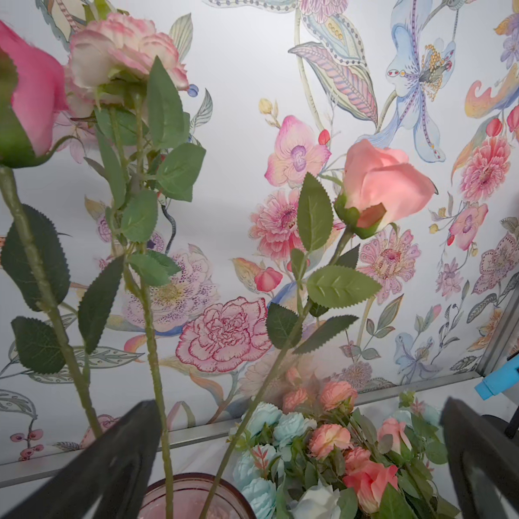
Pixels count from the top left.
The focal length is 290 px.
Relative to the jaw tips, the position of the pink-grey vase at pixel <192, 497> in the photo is lower.
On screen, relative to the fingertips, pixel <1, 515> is lower.
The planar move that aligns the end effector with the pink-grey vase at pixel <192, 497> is 75 mm left and 140 mm down.
